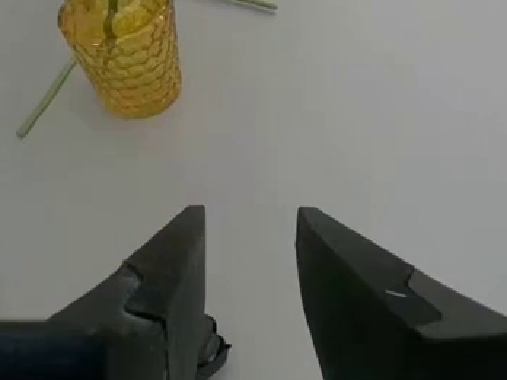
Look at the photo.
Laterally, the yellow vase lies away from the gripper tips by 6.6 cm to the left.
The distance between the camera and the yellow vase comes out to 27.2 cm.
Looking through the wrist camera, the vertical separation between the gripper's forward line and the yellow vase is 3.1 cm up.
